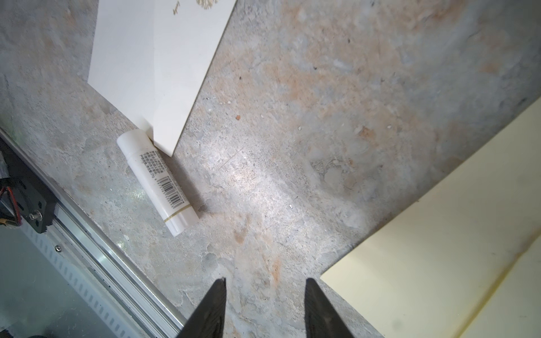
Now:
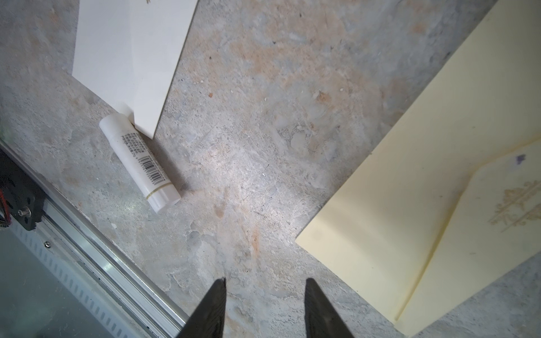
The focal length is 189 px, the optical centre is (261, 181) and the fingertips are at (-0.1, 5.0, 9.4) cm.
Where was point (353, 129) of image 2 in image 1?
[398, 170]
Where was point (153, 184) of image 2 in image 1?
[172, 208]
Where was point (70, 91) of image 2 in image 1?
[85, 99]
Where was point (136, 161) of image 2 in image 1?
[155, 183]
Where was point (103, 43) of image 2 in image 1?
[122, 52]
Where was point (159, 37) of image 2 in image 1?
[185, 50]
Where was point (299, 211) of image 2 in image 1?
[327, 248]
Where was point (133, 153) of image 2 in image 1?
[151, 174]
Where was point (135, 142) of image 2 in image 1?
[154, 161]
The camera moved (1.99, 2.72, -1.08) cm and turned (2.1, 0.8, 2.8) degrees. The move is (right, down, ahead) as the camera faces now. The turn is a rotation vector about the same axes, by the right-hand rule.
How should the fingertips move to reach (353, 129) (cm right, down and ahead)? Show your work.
In image 1: (398, 170)
Lens distortion: small
Without the rotation = (398, 170) rotated by (-2.1, -0.8, -2.8) degrees = (393, 170)
Shift in y = 170 - 129 = 41 px
Pixels from centre = 170 - 181 = -11 px
Depth = (focal length * move down - pixels from centre * move ahead) / shift = (189 * 2.72 - (-11) * (-1.08)) / 41 = (514.08 - 11.88) / 41 = 502.2 / 41 = 12.2 cm
Right of the camera ≈ 6.0 cm
Down from the camera ≈ -3.2 cm
From the fingertips = (right, down, depth) - fingertips = (6.0, -3.2, 12.2) - (-0.1, 5.0, 9.4) = (6.1, -8.2, 2.8) cm
Between the fingers? no
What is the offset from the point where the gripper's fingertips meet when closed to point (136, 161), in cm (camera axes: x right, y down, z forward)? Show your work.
In image 1: (155, 183)
Lens distortion: small
Without the rotation = (155, 183) rotated by (-2.1, -0.8, -2.8) degrees = (152, 195)
Shift in y = 195 - 161 = 34 px
Pixels from centre = 195 - 181 = 14 px
Depth = (focal length * move down - pixels from centre * move ahead) / shift = (189 * 2.72 - 14 * (-1.08)) / 34 = (514.08 - (-15.12)) / 34 = 529.2 / 34 = 15.6 cm
Right of the camera = (x - centre x) * depth / focal length = (136 - 261) * 15.6 / 189 = -10.3 cm
Down from the camera = (y - centre y) * depth / focal length = (161 - 181) * 15.6 / 189 = -1.7 cm
From the fingertips = (right, down, depth) - fingertips = (-10.3, -1.7, 15.6) - (-0.1, 5.0, 9.4) = (-10.2, -6.7, 6.2) cm
Between the fingers? no
